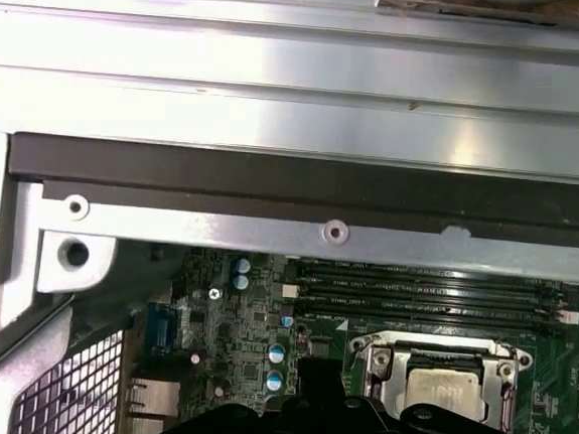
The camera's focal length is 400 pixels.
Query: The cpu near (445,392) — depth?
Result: 21.2 cm
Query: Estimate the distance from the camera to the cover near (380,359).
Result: 21.6 cm
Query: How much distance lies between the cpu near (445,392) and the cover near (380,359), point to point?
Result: 3.8 cm
